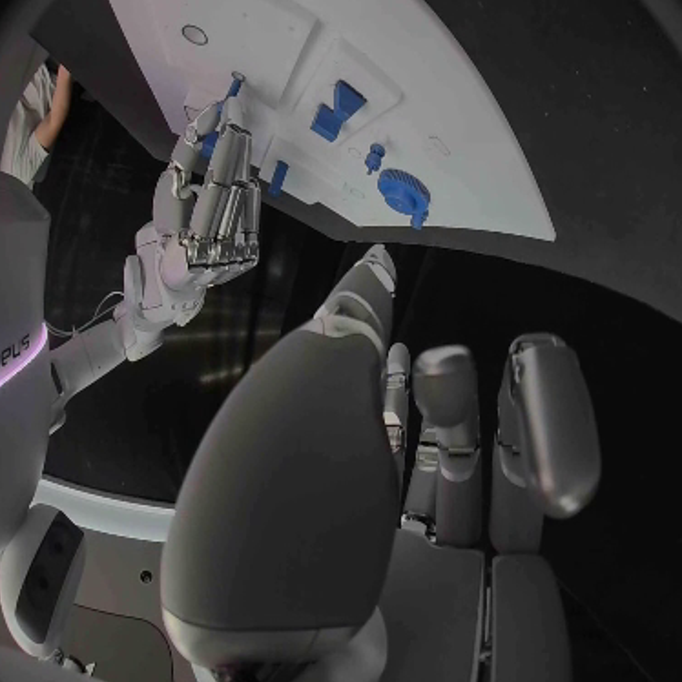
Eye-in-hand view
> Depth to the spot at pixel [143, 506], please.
0.92 metres
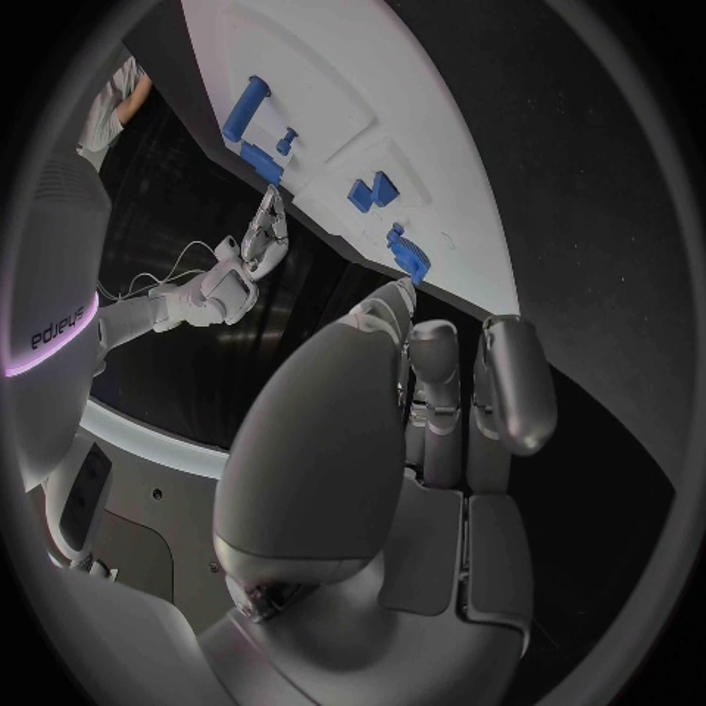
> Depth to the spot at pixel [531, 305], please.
0.16 metres
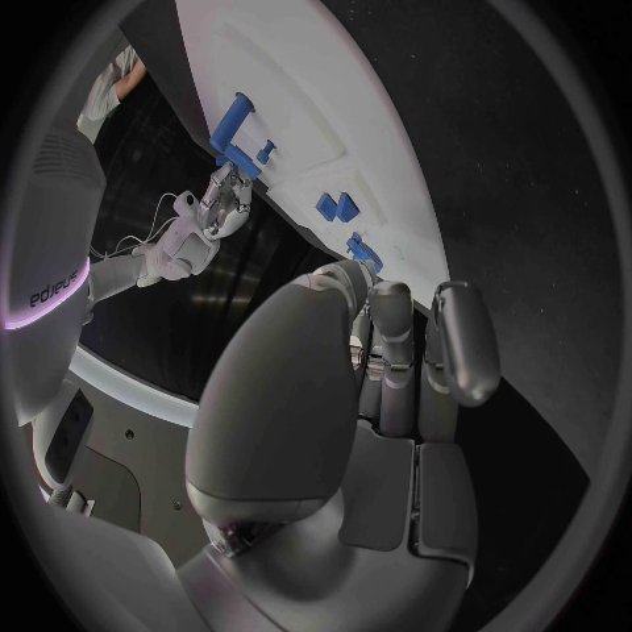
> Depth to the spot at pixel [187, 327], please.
0.89 metres
